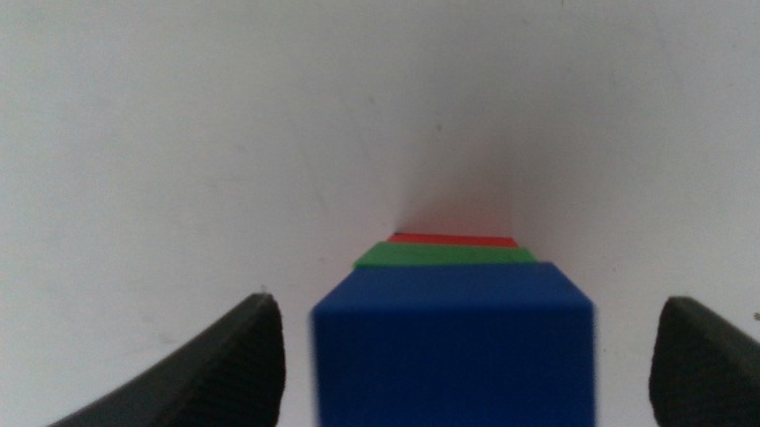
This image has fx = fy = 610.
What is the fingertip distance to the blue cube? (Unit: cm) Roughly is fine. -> approx. 3 cm
